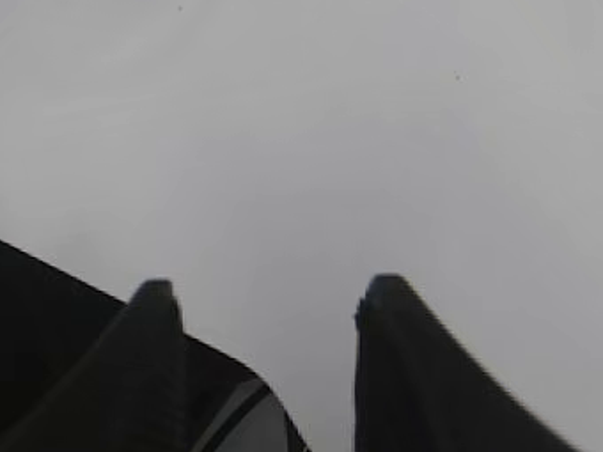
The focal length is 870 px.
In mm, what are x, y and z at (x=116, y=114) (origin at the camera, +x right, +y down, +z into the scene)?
(-79, -47, 366)

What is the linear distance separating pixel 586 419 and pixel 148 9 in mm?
243

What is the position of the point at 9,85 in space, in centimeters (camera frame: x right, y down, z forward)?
(-12.6, -6.0, 36.9)

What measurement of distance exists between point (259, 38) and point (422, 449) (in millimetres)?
293

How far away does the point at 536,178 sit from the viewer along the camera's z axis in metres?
0.35

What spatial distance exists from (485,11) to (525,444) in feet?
0.96

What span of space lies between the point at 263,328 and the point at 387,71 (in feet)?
0.39

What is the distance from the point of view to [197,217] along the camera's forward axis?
368mm

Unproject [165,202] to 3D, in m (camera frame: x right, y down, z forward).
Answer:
(-0.058, -0.010, 0.369)

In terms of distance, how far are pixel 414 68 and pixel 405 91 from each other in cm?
1.0

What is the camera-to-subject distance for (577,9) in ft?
1.13

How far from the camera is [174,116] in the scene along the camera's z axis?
364 millimetres

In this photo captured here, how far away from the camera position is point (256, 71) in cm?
35.9

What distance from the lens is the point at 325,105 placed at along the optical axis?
0.36 meters

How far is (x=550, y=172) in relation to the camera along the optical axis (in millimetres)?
353

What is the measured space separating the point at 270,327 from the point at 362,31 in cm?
12.9

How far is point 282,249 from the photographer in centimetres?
36.6

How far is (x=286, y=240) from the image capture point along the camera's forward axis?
366mm
